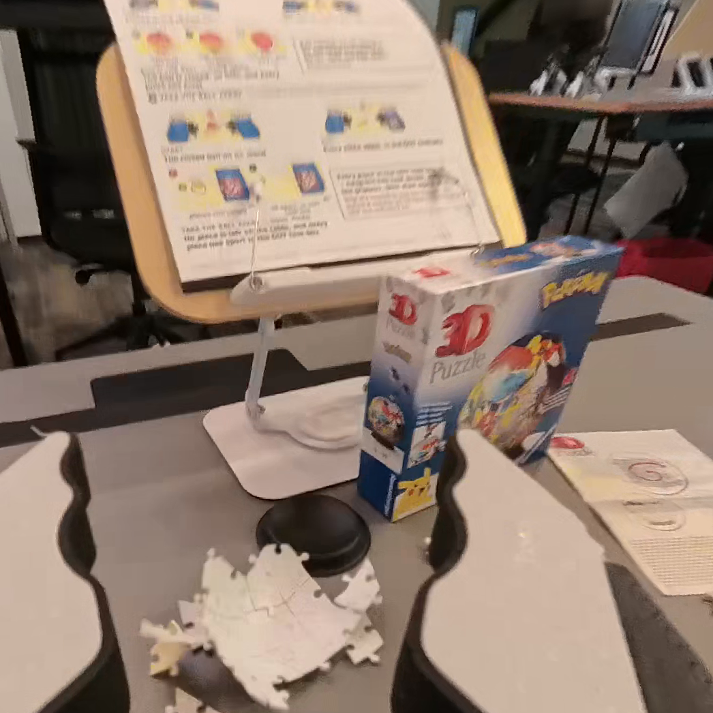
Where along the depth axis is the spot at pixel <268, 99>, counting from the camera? 489 millimeters
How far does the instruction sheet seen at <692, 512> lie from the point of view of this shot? 493 millimeters
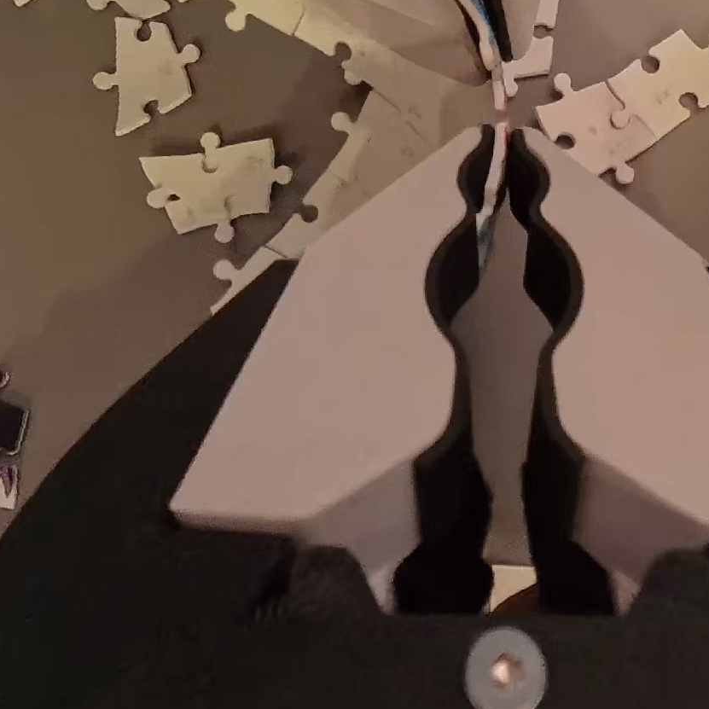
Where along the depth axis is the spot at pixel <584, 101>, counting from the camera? 189 millimeters
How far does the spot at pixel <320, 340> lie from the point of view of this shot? 87 millimeters
